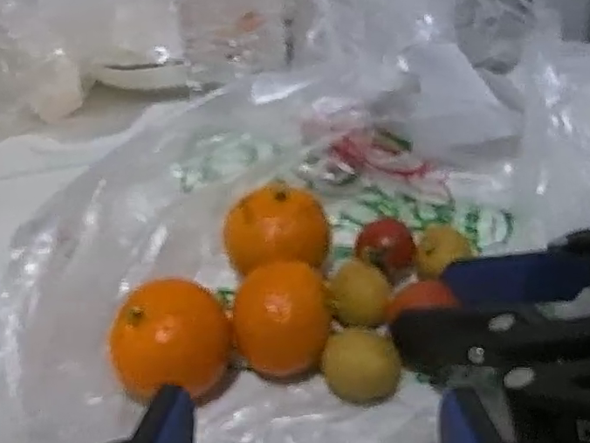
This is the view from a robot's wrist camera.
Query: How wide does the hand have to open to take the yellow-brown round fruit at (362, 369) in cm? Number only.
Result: 2.7
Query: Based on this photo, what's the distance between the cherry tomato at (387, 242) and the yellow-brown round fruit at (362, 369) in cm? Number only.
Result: 6.1
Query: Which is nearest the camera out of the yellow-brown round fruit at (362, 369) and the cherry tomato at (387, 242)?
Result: yellow-brown round fruit
